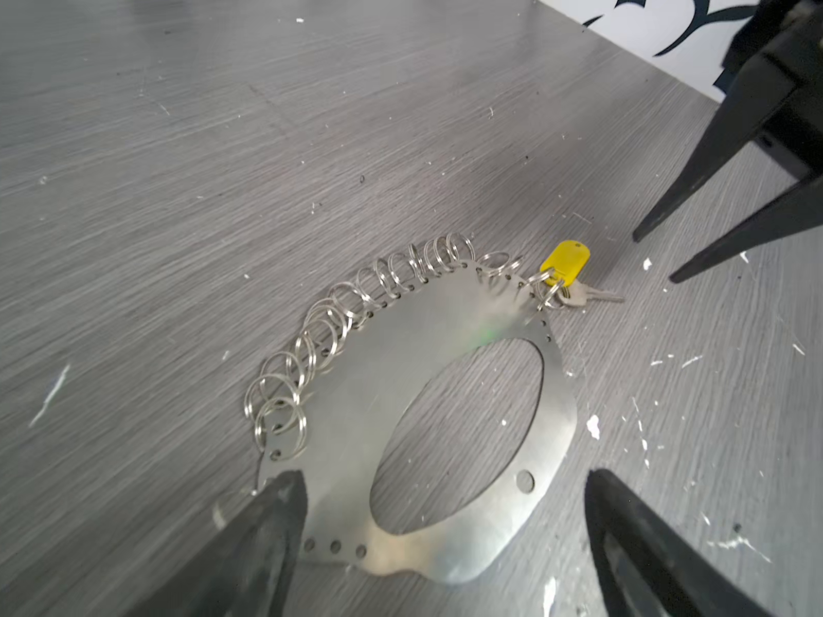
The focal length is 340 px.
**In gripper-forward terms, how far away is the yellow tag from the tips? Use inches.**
6.3in

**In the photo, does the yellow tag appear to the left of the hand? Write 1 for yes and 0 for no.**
0

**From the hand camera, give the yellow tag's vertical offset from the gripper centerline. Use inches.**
Up: 0.1in

